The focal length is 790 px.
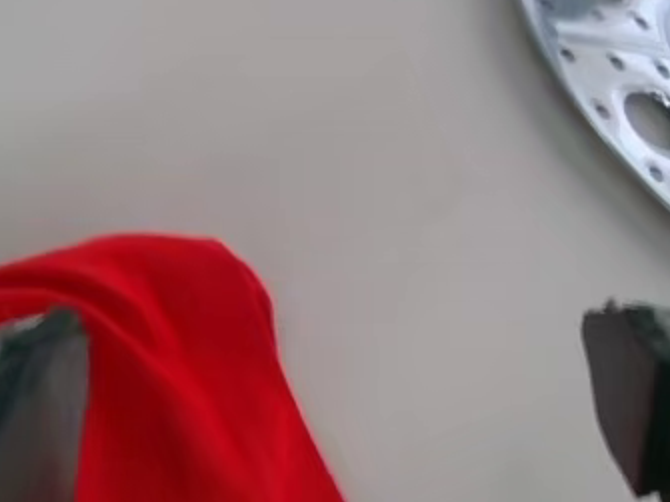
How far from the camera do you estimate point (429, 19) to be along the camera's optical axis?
251 millimetres

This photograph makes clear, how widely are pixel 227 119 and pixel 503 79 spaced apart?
0.10 meters

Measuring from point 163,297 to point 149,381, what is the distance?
0.02 meters

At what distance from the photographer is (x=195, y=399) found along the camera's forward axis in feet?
0.50

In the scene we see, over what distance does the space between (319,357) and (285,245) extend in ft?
0.09

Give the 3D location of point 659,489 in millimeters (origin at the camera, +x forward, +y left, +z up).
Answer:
(88, -35, -26)

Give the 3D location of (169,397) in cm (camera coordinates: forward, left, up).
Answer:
(14.7, 3.2, -2.8)

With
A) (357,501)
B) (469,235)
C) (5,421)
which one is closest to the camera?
(5,421)

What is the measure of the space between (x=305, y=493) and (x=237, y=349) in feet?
0.10

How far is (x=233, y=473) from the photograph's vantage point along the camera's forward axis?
0.486 ft

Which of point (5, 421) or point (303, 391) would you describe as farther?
point (303, 391)

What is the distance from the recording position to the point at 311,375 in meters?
0.17

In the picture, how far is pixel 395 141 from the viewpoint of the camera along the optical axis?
0.22 meters

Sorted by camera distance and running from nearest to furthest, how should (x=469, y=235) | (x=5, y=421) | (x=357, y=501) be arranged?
(x=5, y=421) → (x=357, y=501) → (x=469, y=235)

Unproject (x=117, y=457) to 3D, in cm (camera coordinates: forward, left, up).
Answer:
(14.3, 4.1, -3.8)

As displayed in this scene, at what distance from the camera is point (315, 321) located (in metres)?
0.18

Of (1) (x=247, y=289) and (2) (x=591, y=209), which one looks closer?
(1) (x=247, y=289)

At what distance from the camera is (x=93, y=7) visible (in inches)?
7.69

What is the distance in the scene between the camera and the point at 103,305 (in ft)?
0.50

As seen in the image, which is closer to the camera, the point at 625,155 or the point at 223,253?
the point at 223,253

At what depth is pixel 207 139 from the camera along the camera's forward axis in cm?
19.1

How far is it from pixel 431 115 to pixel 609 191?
0.06 m

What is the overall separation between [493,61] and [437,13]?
0.078 ft
